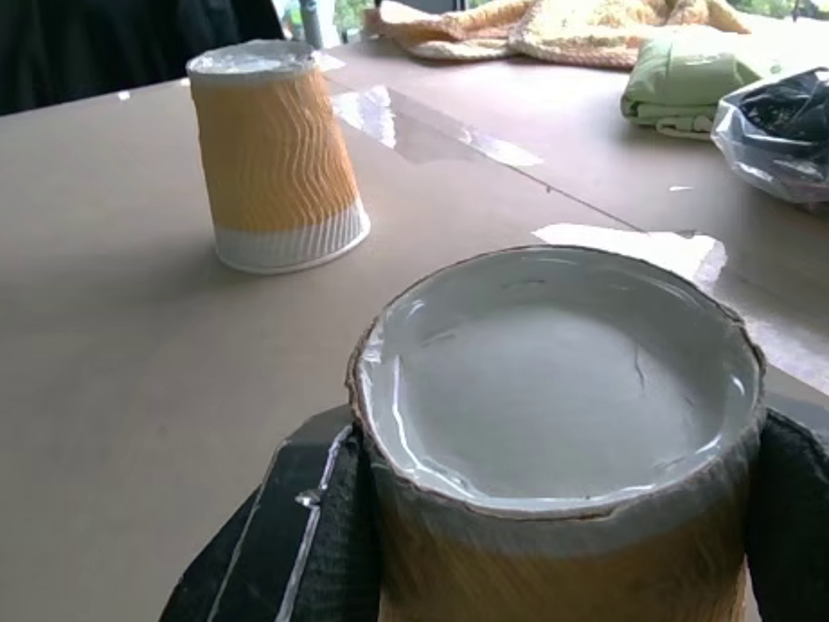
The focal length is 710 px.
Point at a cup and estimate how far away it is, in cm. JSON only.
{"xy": [286, 209], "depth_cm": 29.8}
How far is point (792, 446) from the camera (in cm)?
7.7
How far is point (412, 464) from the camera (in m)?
0.081
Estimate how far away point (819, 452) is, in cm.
7.4
